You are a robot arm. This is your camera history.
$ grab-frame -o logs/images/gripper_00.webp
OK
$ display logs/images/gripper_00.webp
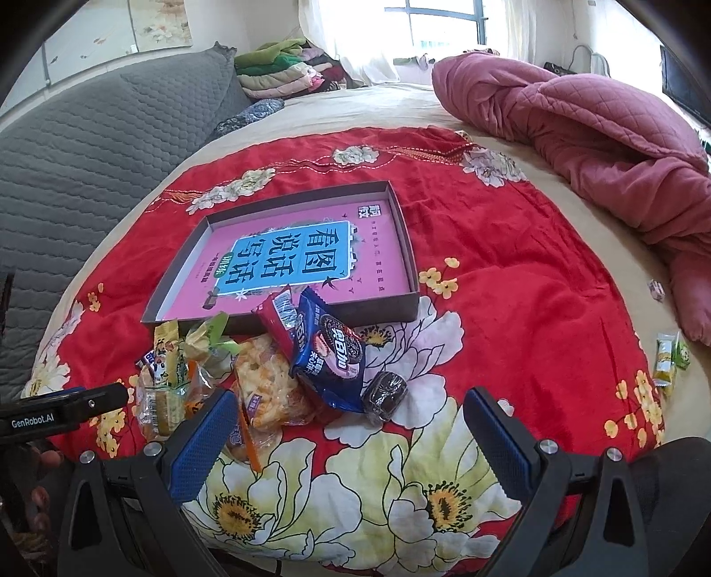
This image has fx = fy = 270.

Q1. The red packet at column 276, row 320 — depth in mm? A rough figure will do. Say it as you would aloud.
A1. Two hundred one millimetres

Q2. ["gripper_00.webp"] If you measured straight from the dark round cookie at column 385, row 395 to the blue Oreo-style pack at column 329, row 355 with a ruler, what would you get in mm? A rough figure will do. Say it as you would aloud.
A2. Forty-seven millimetres

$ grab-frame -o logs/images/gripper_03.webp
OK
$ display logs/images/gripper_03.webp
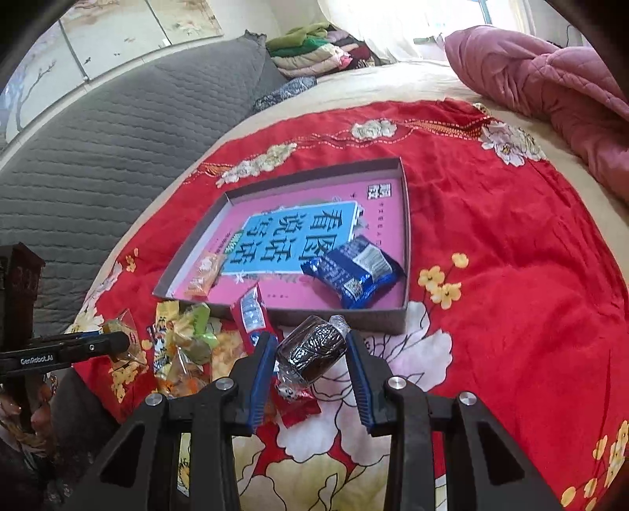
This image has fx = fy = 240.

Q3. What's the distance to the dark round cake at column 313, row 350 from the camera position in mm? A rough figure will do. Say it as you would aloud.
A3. One hundred nine millimetres

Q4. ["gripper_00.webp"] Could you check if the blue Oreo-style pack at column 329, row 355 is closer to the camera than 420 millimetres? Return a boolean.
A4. True

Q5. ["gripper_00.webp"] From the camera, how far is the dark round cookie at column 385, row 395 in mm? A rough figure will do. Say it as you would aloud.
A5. One hundred seventy-seven millimetres

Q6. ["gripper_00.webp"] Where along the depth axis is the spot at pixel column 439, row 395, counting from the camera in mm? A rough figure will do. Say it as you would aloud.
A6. One hundred eighty-one millimetres

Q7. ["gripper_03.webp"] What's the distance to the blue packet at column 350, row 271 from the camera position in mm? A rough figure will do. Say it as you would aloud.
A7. One hundred ninety-two millimetres

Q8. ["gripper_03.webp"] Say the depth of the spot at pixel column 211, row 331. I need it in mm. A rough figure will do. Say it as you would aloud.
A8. Two hundred thirty-nine millimetres

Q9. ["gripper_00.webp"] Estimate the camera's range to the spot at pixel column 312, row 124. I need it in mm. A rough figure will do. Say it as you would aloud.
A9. Seven hundred fifty-two millimetres

